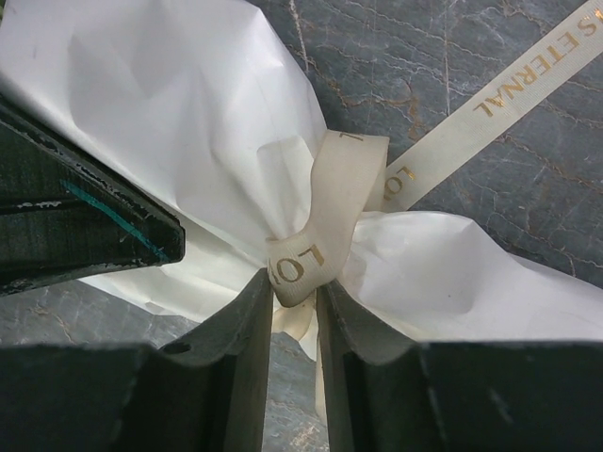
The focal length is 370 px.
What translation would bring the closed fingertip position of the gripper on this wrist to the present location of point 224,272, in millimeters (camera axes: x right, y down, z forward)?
(-35, 2, 32)

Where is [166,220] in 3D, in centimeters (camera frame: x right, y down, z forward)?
(-4.4, -0.2, 12.1)

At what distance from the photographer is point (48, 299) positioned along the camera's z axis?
24.1 centimetres

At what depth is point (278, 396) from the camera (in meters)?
0.216

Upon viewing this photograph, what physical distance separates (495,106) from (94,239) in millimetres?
201

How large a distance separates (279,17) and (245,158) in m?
0.121

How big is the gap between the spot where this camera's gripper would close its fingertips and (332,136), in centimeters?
6.4

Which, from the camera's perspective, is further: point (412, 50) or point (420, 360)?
point (412, 50)

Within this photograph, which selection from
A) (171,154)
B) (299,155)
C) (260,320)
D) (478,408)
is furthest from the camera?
(299,155)

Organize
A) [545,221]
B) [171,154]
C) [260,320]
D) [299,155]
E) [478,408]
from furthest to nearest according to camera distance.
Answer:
[545,221], [299,155], [171,154], [260,320], [478,408]

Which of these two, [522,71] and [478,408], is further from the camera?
[522,71]

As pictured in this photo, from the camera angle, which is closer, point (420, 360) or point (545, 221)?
point (420, 360)

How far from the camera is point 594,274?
189 millimetres

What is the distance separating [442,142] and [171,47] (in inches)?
5.66

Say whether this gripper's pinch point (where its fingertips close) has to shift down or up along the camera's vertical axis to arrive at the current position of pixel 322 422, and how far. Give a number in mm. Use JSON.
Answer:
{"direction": "down", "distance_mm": 90}

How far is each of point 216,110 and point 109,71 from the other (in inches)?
1.49

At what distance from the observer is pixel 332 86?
211 millimetres

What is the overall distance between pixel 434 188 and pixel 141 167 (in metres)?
0.150

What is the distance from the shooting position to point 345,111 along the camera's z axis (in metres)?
0.210

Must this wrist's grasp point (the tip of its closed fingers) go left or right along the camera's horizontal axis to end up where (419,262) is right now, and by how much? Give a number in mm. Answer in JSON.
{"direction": "right", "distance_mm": 55}

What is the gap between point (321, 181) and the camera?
0.153 metres

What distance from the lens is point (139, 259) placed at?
0.392ft

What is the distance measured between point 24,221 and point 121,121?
0.041 meters

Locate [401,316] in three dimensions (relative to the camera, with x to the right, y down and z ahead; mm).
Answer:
(43, 38, 155)

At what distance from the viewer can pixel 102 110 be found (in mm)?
113

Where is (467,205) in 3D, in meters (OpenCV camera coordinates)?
(0.091, -0.012, 0.199)

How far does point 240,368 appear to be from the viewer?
0.232ft
